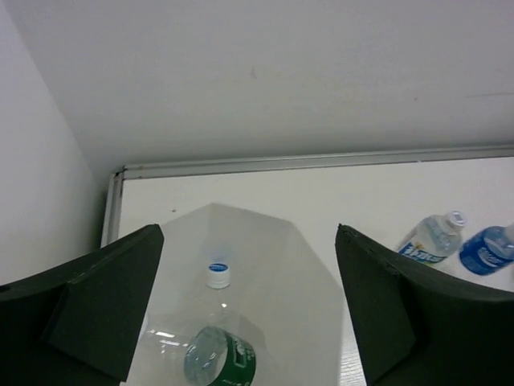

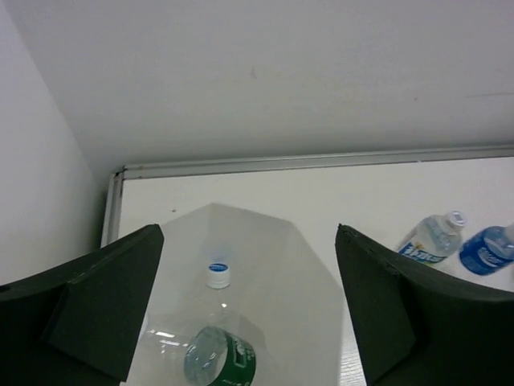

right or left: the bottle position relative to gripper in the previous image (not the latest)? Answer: Right
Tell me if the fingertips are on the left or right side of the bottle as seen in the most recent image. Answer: Left
